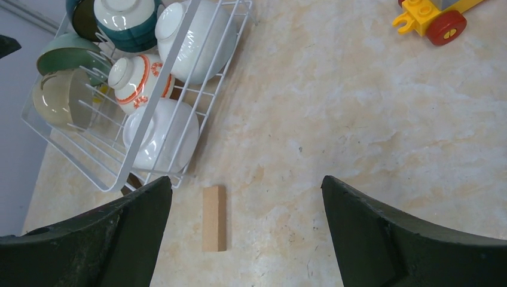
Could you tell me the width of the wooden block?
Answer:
28 millimeters
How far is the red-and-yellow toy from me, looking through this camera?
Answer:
218 millimeters
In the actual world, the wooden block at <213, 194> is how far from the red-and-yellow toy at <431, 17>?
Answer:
279 millimeters
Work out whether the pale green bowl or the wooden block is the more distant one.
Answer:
the pale green bowl
